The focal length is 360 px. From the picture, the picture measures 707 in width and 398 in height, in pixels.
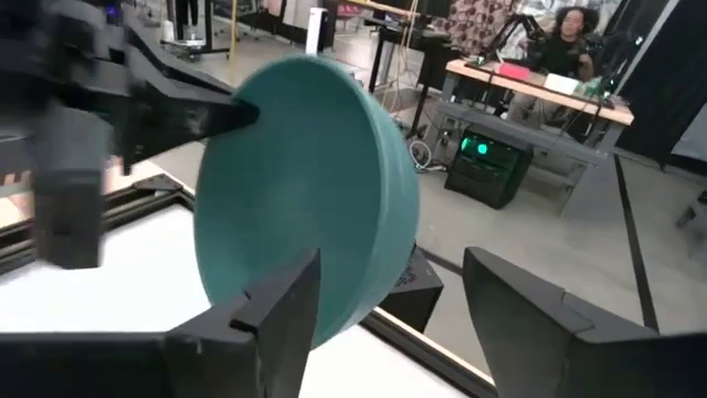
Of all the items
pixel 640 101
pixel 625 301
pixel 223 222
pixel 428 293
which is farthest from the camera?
pixel 640 101

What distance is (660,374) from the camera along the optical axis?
4.4cm

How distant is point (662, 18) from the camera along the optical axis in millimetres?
2579

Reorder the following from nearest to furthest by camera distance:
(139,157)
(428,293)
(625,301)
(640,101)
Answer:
(139,157) → (428,293) → (625,301) → (640,101)

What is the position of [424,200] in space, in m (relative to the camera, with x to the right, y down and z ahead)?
(0.400, -0.001, 2.048)

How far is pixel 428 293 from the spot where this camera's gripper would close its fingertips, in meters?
0.863

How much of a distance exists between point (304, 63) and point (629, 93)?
3553mm

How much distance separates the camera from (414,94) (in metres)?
2.804

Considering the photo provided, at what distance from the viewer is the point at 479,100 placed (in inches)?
88.22

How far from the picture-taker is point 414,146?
7.869 feet

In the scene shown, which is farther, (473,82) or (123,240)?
(473,82)

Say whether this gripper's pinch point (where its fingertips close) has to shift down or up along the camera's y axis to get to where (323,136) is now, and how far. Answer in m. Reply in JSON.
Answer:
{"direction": "up", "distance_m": 0.059}

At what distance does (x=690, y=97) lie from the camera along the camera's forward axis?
263.4cm

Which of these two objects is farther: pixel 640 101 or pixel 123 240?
pixel 640 101

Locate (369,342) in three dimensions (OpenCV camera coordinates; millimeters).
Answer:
(19, 186, 470)

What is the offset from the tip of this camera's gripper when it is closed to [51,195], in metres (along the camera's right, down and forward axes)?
(-0.126, -0.021, 0.026)

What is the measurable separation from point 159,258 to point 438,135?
2.121 m

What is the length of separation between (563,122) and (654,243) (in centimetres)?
86.1

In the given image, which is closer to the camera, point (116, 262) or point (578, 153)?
point (116, 262)

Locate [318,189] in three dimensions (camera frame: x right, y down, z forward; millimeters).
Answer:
(-24, -7, 241)

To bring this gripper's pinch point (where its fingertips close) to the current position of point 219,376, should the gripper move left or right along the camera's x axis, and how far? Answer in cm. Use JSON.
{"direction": "left", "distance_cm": 2.8}

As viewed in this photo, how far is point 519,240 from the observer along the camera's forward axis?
1.851 meters

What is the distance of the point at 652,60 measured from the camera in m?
2.709

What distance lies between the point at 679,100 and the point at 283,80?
11.725 ft

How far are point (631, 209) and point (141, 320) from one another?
283.4 cm

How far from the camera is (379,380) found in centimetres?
42.8

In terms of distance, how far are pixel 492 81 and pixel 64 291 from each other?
2133 millimetres
